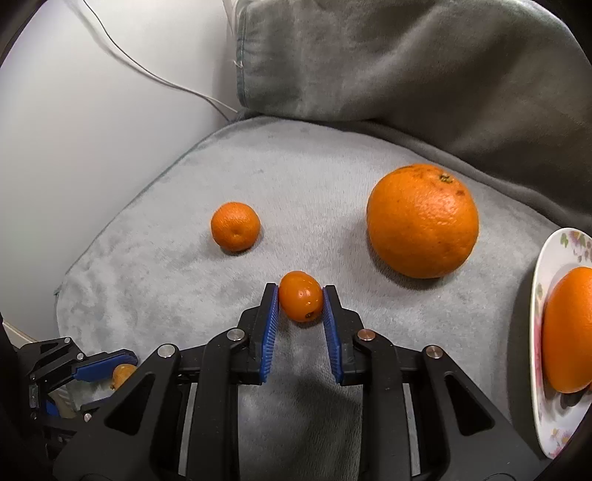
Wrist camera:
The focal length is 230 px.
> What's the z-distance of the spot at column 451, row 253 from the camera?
approximately 9.6 cm
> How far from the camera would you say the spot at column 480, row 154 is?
approximately 16.3 cm
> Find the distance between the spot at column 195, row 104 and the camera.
approximately 28.1 cm
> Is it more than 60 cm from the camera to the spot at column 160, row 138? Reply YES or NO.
NO
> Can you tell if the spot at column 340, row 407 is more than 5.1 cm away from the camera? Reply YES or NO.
YES
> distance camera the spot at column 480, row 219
approximately 14.1 cm
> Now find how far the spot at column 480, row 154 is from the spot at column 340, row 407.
approximately 24.4 cm
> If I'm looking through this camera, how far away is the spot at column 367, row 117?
approximately 22.3 cm
